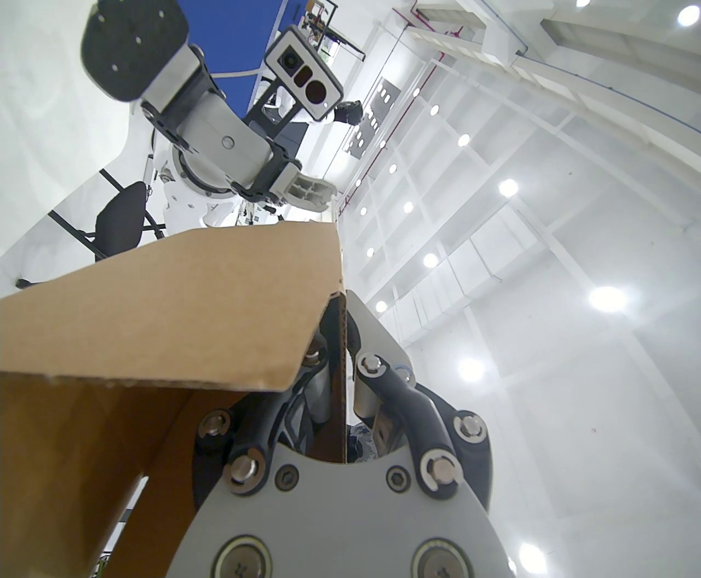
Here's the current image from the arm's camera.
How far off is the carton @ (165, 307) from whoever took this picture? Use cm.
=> Estimated at 7.8 cm.
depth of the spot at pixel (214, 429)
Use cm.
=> It's about 6.7 cm away.
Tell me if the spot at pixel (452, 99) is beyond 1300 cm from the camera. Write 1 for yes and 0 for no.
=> 0
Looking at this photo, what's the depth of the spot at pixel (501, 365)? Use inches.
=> The camera is 150.9 in from the spot at pixel (501, 365).
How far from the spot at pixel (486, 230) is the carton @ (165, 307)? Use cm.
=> I'd say 538.5 cm.
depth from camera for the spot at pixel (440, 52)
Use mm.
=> Approximately 7052 mm.
